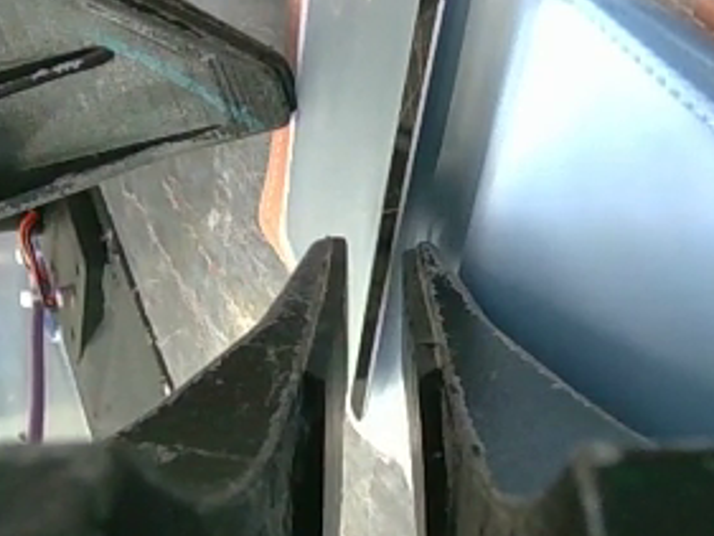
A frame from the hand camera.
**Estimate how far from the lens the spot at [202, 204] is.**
27.9 centimeters

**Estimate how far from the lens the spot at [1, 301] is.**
69.9 centimeters

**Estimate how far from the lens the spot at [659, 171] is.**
9.6 centimeters

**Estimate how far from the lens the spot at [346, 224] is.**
17.0 centimeters

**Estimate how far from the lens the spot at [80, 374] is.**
45.5 centimeters

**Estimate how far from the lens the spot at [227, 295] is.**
27.3 centimeters

